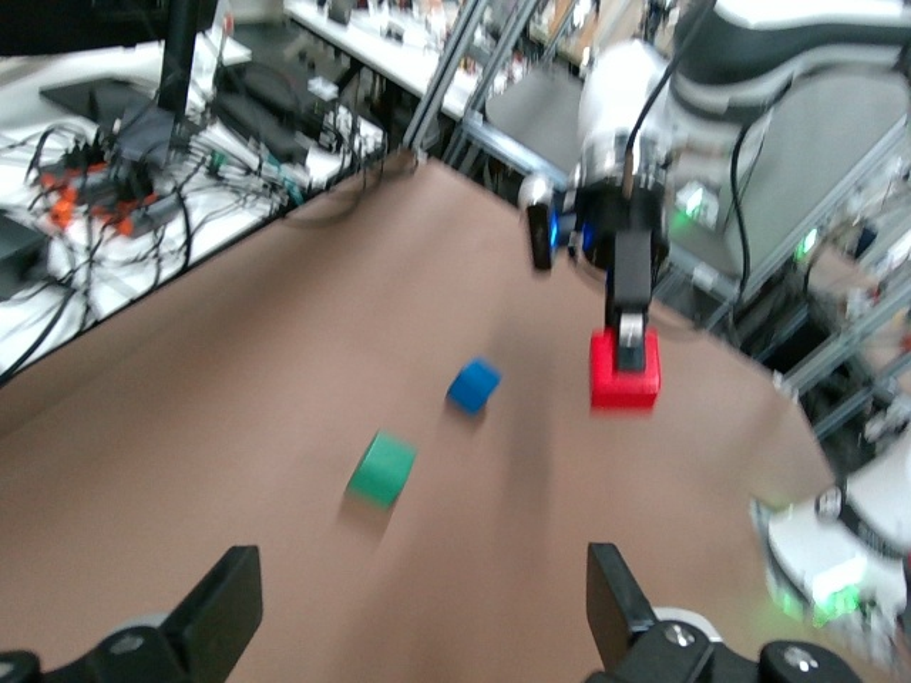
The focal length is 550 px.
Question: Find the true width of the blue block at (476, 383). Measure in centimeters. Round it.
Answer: Approx. 5 cm

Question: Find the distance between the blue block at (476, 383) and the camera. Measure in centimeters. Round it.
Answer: Approx. 75 cm

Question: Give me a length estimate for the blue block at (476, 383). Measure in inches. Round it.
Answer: Approx. 3 in

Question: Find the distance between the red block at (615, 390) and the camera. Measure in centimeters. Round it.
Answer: Approx. 41 cm

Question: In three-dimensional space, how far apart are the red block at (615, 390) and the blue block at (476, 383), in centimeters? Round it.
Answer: Approx. 35 cm

